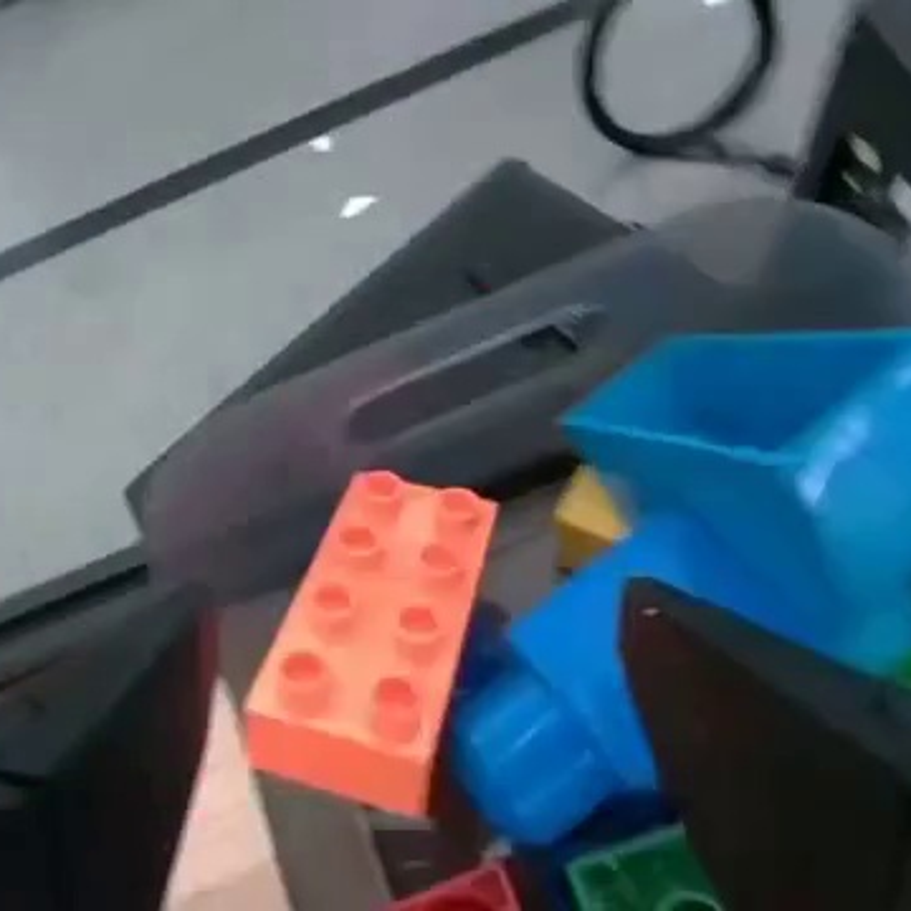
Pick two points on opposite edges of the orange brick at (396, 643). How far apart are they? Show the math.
Real size ≈ 2.9 cm
Edge pixels: (287, 617), (459, 658)
Size in the image = √((459 − 287)² + (658 − 617)²) = 177 px
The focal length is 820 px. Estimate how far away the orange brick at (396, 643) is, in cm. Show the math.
Depth = focal length × real size / size in the image = 820 × 2.9 / 177 = 13.4 cm
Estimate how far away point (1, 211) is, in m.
1.645
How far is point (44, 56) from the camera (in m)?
1.827
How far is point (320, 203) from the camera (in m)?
1.430
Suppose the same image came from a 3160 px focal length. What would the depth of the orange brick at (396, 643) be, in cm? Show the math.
Depth = focal length × real size / size in the image = 3160 × 2.9 / 177 = 51.8 cm
